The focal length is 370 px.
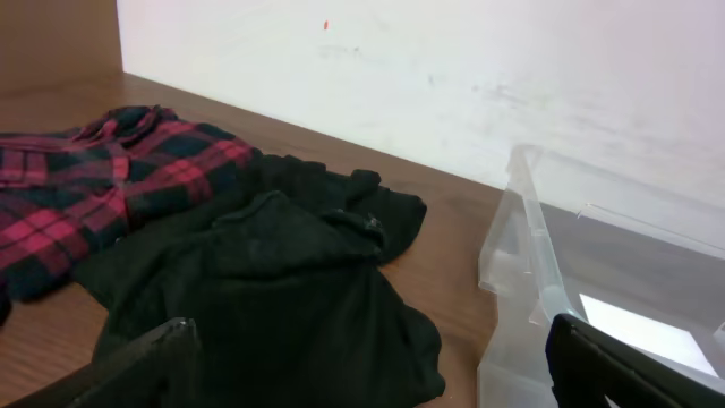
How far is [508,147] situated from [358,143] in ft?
0.793

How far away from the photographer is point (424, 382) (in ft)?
0.765

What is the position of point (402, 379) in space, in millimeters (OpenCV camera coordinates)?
(24, 110, 232)

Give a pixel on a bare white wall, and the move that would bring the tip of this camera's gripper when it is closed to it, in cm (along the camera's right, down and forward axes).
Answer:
[453, 68], offset (13.1, -23.4, 44.4)

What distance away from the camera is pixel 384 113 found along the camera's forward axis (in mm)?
591

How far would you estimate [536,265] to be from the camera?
0.217 metres

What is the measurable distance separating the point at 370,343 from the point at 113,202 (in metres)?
0.232

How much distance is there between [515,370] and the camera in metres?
0.235

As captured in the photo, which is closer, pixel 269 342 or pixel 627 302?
pixel 269 342

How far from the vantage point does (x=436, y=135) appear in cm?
59.1

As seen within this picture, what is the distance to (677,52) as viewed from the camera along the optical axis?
485 millimetres

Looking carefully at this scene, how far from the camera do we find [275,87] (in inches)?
23.86

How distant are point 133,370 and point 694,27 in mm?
670

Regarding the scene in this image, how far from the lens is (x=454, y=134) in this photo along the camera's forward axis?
586 mm

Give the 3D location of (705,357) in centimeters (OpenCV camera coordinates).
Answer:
(34.1, 15.3, 36.6)

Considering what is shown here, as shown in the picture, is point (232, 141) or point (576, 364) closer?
point (576, 364)

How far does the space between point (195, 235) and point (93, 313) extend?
85 mm

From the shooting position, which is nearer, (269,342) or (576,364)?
(576,364)
